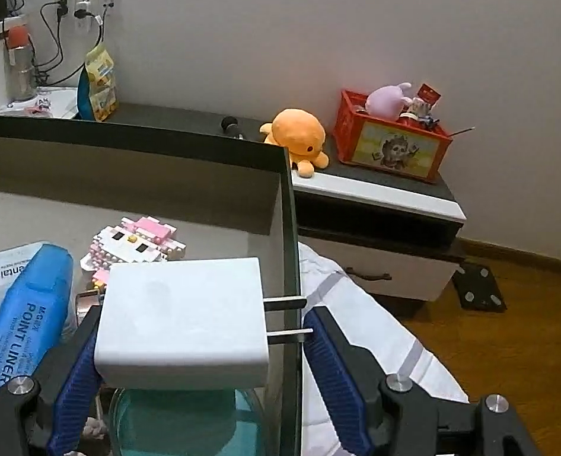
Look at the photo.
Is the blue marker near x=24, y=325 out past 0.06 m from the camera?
yes
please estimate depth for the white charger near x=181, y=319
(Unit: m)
It's roughly 0.10 m from the lens.
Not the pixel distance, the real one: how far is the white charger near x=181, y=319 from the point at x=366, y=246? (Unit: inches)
My estimate is 35 in.
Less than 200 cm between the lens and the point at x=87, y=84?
yes
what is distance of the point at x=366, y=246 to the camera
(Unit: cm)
96 cm.
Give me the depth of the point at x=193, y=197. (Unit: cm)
Roughly 24 cm.
